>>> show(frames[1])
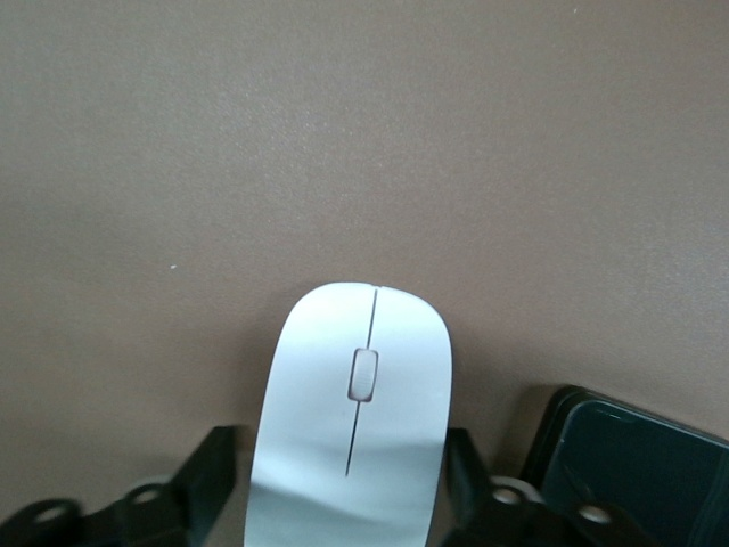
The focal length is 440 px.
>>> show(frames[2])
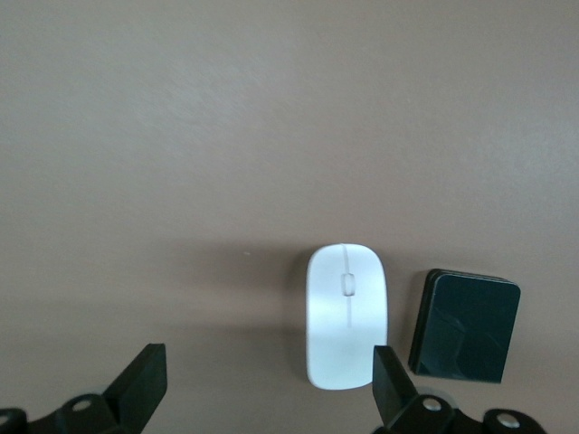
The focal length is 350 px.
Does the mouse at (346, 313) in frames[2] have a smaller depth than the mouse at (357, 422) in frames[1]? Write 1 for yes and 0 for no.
0

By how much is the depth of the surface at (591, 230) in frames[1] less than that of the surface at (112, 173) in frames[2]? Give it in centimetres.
8.8 centimetres.

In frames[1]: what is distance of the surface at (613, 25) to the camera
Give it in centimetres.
About 14.7 centimetres.

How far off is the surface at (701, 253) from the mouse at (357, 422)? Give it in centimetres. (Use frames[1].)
About 13.2 centimetres.

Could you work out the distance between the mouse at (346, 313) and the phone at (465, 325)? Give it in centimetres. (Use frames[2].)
About 10.3 centimetres.

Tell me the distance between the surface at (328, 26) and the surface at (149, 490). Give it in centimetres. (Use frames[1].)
About 14.8 centimetres.

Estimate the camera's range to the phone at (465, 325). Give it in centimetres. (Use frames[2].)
About 27.6 centimetres.

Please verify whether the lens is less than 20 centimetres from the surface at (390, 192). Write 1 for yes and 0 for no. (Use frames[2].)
0

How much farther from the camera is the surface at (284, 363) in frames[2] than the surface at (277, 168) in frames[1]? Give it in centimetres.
12.3 centimetres.

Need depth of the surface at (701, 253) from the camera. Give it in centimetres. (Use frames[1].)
About 15.3 centimetres.

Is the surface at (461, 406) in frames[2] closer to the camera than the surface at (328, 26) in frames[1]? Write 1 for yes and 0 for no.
0

